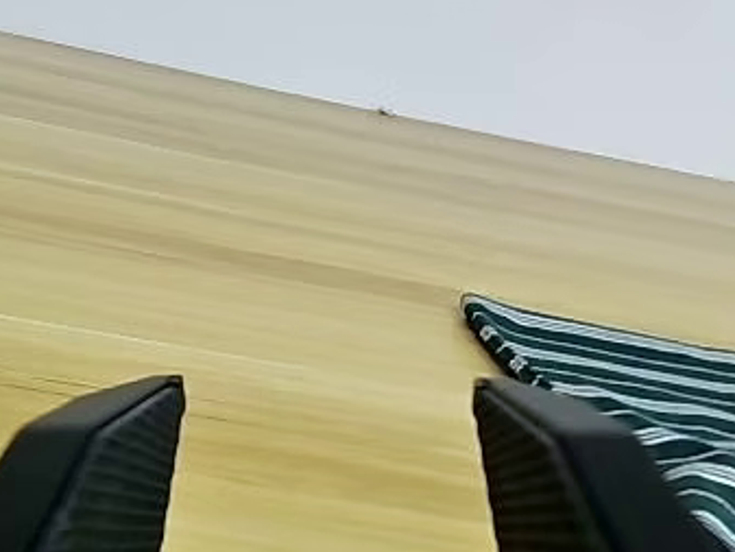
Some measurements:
How far into the scene is the surface at 714,289, counting from the camera?
Options: 83.9 in | 41.7 in | 20.8 in | 10.3 in
20.8 in
Please tell me the depth of the surface at 326,247 as seen from the camera.
Options: 8.9 in | 16.7 in
16.7 in
What distance is there between the surface at 267,206 and the surface at 326,247?
Options: 5.1 in | 9.5 in | 2.7 in
2.7 in
